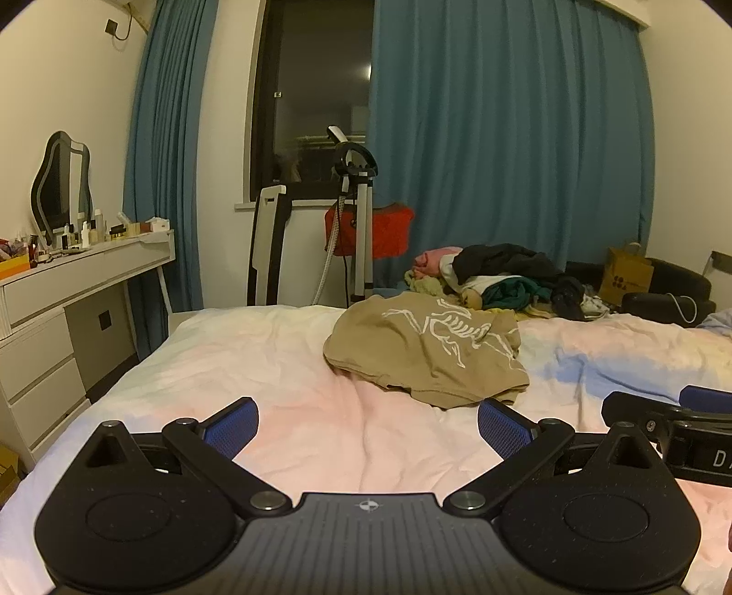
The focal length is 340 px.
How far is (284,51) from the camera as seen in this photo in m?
1.626

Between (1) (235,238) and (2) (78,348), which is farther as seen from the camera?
(1) (235,238)

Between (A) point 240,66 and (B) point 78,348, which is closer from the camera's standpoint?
(B) point 78,348

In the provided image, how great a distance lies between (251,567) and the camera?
4.3 centimetres

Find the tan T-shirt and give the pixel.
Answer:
[426,348]

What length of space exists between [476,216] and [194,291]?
1718mm

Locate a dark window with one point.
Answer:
[314, 90]

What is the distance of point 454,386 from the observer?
466 millimetres

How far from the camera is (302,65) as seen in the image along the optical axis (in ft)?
5.444

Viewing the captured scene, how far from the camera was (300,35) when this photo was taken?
157.4 centimetres

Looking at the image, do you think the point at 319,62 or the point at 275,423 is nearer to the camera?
the point at 275,423

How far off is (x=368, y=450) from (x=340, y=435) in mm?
43

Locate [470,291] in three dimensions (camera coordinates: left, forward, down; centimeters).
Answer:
(-40.4, 129.6, -11.0)

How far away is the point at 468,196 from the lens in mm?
1565

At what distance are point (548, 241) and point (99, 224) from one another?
2294 millimetres

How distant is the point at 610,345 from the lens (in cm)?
62.6

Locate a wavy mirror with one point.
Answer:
(60, 183)

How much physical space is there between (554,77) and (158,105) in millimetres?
2408

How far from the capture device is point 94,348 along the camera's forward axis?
144.1cm

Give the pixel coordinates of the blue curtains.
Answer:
(503, 137)

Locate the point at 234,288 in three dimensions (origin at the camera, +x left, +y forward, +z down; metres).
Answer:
(0.839, 2.055, -0.202)

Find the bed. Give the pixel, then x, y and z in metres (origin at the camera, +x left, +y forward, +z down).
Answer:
[255, 366], at (0.175, 0.515, 0.074)
